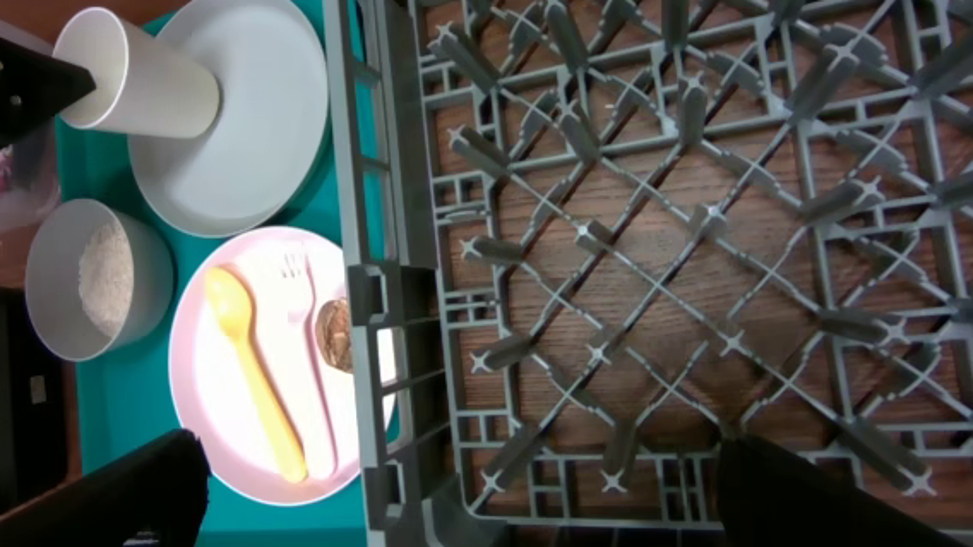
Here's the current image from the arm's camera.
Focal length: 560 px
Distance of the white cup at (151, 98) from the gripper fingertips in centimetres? Around 36.6 centimeters
